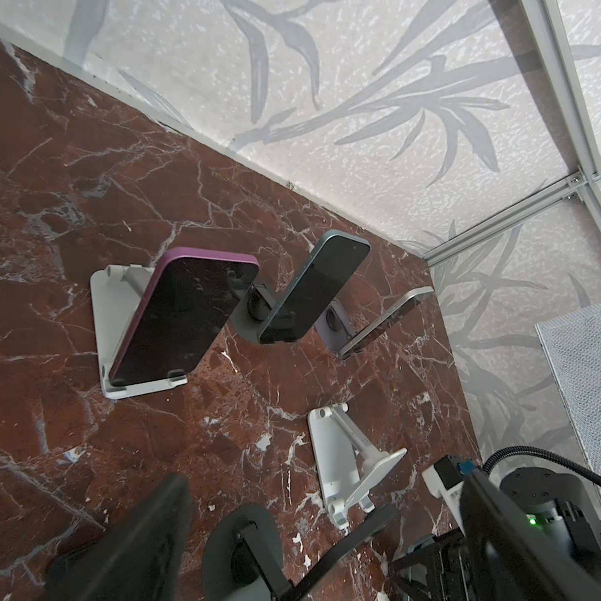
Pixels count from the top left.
Between the purple phone near (199, 280) and the image centre, which has the larger pixel x-coordinate, the object or the centre?
A) the centre
B) the object
A) the centre

Quick one, camera's view: which side of the purple phone near (199, 280) is farther from the gripper, right or left?
A) left
B) right
A) left

